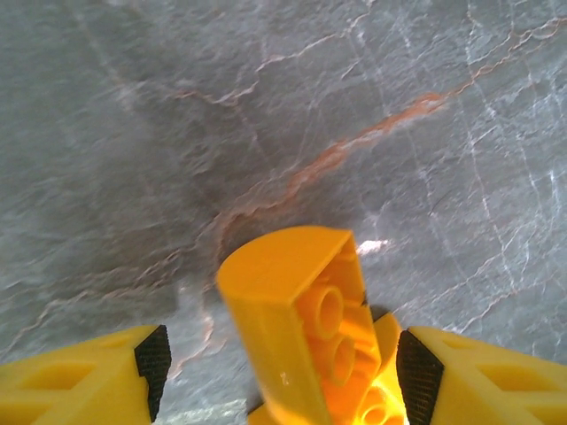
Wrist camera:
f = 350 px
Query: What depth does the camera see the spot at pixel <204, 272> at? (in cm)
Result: I'd estimate 10.4 cm.
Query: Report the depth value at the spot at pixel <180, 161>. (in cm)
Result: 9.4 cm or so.
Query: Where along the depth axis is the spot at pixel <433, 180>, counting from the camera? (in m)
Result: The depth is 0.111 m.
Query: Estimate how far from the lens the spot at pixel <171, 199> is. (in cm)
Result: That's 9.6 cm.
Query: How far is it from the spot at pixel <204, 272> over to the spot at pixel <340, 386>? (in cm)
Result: ~5.0 cm
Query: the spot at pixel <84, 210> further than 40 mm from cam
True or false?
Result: True
